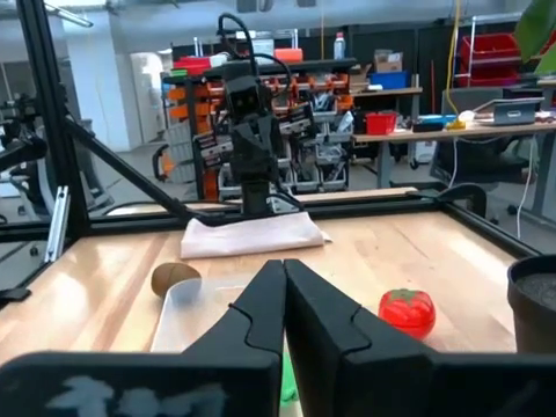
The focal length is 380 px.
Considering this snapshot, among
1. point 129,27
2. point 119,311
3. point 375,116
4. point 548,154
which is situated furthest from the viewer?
point 129,27

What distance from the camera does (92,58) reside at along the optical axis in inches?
171.48

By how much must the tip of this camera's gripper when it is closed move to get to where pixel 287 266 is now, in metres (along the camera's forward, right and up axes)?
(-0.011, 0.002, 0.004)

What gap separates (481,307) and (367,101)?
11.208 feet

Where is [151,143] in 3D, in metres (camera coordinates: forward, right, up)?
(4.691, -1.628, 0.838)

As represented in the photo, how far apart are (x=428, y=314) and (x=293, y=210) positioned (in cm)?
38.4

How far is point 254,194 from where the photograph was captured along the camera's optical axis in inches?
28.22

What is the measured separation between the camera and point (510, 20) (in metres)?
3.701

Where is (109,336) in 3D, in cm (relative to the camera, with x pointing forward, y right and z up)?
(40.9, -19.1, -14.5)

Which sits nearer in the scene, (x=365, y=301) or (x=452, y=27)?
(x=365, y=301)

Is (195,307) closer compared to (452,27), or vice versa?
(195,307)

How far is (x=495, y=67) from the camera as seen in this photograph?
371.1cm

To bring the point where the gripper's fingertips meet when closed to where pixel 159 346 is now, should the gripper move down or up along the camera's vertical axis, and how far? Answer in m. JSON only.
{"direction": "down", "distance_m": 0.130}

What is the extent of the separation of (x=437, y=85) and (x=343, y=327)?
4139 mm

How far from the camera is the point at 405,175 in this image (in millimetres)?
3407

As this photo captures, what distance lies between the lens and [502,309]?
43.6 centimetres

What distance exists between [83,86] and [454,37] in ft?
13.429

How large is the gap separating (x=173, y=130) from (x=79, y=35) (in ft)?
9.438

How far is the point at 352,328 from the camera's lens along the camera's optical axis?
66 mm

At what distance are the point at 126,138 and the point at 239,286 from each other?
463.7cm

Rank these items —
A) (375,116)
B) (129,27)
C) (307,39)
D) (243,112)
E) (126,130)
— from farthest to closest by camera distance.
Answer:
(126,130), (129,27), (307,39), (375,116), (243,112)

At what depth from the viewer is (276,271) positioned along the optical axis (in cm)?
9.4

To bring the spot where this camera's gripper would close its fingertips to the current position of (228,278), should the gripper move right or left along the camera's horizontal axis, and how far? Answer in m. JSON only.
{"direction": "left", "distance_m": 0.071}

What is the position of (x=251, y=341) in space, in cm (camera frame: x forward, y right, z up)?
(6.0, -0.4, -2.1)

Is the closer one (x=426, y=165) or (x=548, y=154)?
(x=548, y=154)

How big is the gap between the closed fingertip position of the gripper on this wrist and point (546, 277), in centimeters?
32.0

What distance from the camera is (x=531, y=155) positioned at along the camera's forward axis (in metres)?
2.638
